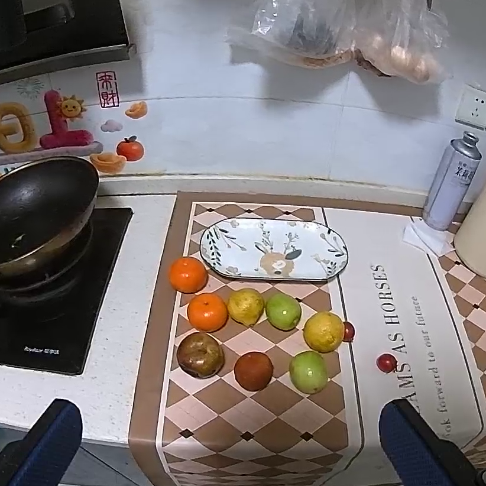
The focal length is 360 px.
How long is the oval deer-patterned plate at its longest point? 279 millimeters
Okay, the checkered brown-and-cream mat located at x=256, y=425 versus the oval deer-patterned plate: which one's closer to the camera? The checkered brown-and-cream mat
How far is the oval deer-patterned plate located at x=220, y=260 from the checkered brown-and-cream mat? 310 millimeters
